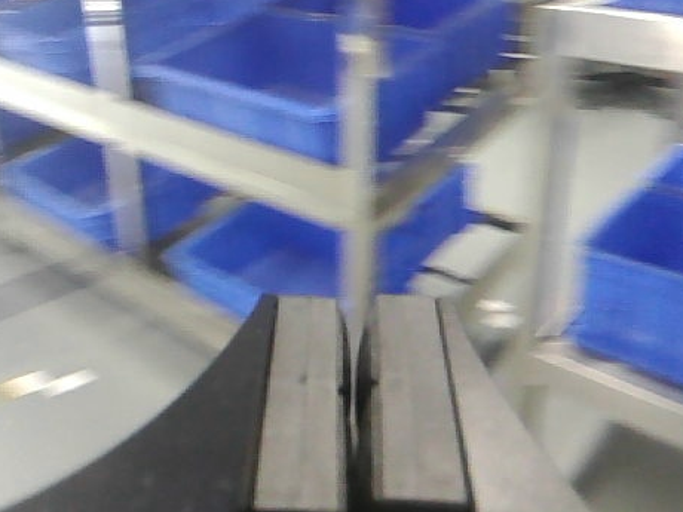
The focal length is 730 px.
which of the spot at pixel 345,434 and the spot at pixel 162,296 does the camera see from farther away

the spot at pixel 162,296

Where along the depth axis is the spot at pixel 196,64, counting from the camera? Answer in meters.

1.45 meters

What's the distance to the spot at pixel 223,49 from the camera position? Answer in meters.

1.49 meters

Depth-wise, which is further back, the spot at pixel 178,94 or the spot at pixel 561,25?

the spot at pixel 178,94

